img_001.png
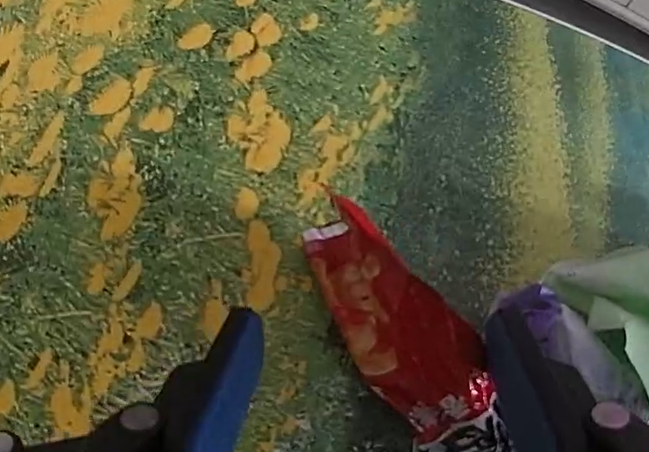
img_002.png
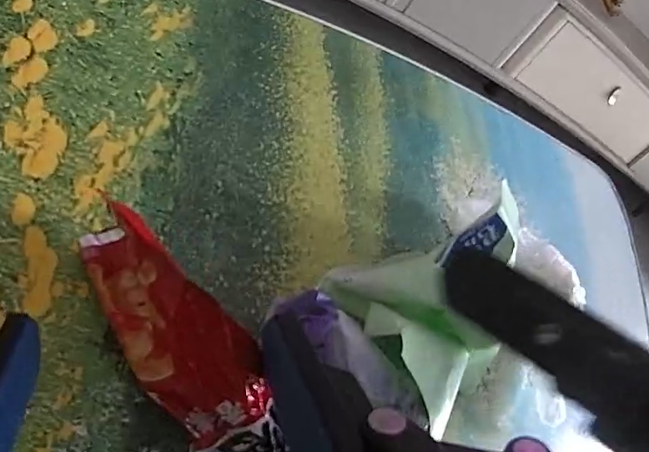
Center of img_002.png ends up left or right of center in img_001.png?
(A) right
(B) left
A
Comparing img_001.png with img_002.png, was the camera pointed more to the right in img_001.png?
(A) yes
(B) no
B
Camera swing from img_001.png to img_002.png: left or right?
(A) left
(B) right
B
